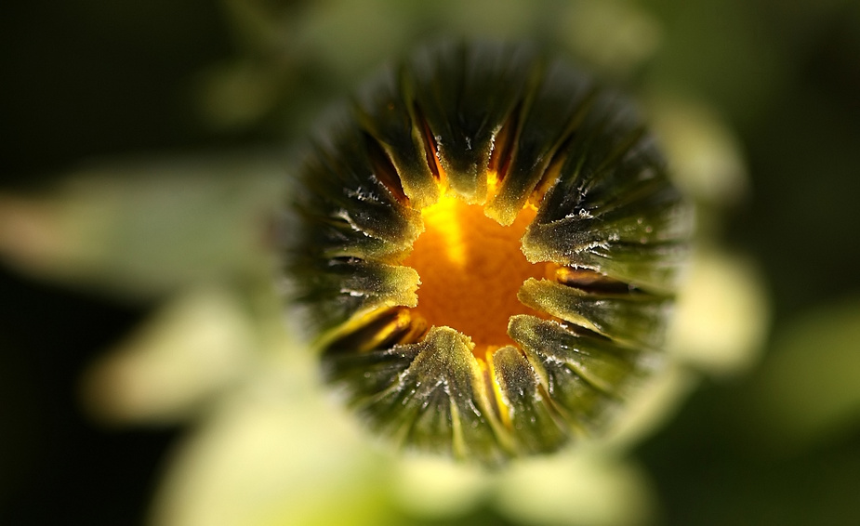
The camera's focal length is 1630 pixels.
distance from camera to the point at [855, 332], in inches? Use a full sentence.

The point at [855, 332] lies at roughly 3.3 inches from the camera.

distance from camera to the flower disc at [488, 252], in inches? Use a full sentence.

The flower disc at [488, 252] lies at roughly 2.2 inches from the camera.

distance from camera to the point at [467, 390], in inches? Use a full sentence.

The point at [467, 390] lies at roughly 2.2 inches from the camera.

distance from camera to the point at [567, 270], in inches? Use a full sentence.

The point at [567, 270] lies at roughly 2.2 inches from the camera.

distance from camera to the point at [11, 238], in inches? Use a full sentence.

The point at [11, 238] lies at roughly 3.2 inches from the camera.

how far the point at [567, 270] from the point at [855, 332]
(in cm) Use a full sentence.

The straight-line distance between the point at [567, 270] and the point at [855, 332] is 3.3 centimetres.

